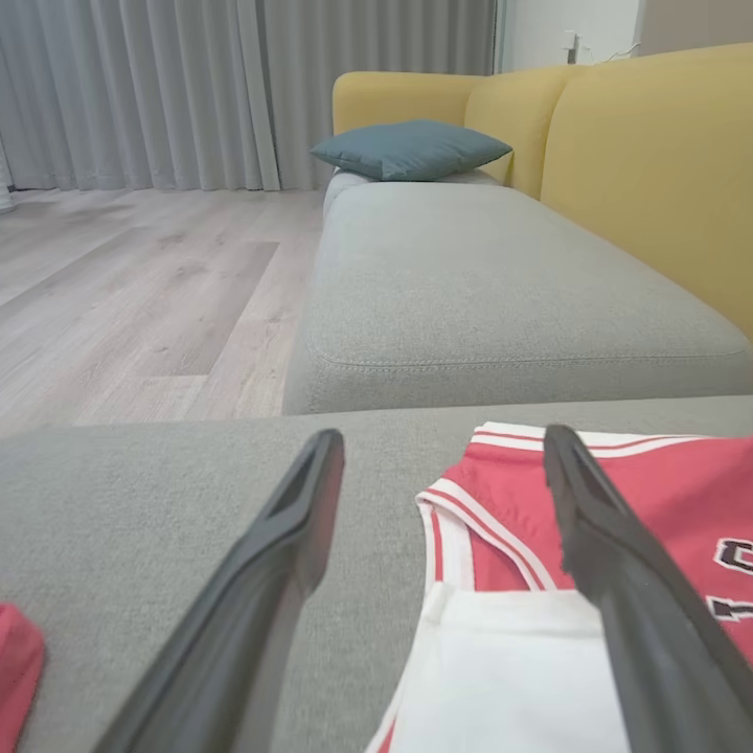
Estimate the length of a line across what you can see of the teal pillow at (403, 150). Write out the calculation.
True span ≈ 65.2 cm
Edge pixels: (312, 150), (510, 150)
Span in the image = 510 − 312 = 198 px
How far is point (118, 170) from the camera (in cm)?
322.6
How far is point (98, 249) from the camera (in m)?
2.058
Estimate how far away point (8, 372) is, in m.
1.151
